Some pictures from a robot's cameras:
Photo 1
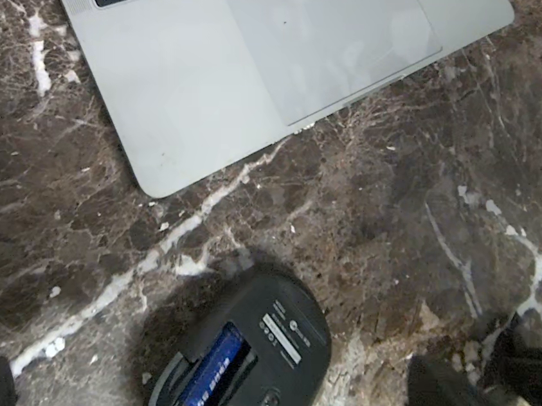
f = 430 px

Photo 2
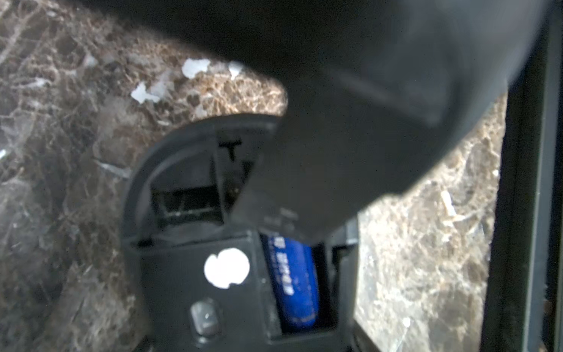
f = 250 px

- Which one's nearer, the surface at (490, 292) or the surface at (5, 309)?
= surface at (5, 309)
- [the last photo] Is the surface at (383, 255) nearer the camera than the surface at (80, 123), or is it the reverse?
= surface at (80, 123)
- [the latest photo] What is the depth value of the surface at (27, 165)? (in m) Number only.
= 0.089
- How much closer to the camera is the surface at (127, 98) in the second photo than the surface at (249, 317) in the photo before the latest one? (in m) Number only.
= 0.096
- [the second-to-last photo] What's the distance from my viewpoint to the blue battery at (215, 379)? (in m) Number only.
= 0.187
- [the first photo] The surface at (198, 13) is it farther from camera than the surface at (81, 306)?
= Yes
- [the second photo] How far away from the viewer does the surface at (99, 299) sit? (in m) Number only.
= 0.088
